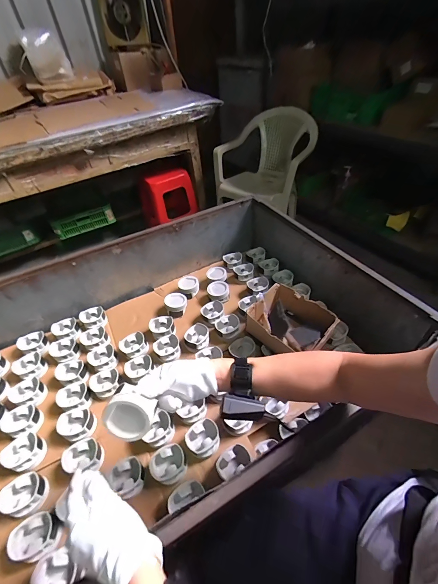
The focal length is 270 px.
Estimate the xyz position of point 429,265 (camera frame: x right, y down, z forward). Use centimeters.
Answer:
(114.8, -14.4, 149.7)

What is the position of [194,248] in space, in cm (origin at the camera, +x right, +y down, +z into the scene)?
(-9.3, -16.7, 105.7)

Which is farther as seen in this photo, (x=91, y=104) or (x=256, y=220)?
(x=91, y=104)

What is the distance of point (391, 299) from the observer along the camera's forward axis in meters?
0.651

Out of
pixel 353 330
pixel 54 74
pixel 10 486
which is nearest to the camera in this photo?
pixel 10 486

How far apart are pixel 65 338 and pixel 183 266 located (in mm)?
478

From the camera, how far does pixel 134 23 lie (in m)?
1.631

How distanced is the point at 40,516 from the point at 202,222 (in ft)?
2.903

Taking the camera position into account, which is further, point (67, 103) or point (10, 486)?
point (67, 103)

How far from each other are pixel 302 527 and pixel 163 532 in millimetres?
207

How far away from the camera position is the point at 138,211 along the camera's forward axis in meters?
2.202

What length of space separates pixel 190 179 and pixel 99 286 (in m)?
1.141

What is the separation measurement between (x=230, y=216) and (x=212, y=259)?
18.9 cm

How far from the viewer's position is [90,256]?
0.862 meters

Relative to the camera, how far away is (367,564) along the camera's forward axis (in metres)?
0.353

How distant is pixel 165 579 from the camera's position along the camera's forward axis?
0.304 meters

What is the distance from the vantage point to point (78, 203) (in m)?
2.075

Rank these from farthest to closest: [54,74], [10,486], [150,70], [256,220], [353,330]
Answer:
[150,70] → [54,74] → [256,220] → [353,330] → [10,486]

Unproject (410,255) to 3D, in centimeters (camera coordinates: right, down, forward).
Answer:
(109.2, -20.5, 156.3)

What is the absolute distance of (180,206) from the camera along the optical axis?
1835 mm

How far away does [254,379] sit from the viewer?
45.6cm

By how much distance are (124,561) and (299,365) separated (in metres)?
0.329

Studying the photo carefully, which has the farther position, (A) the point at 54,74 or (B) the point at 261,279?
(A) the point at 54,74
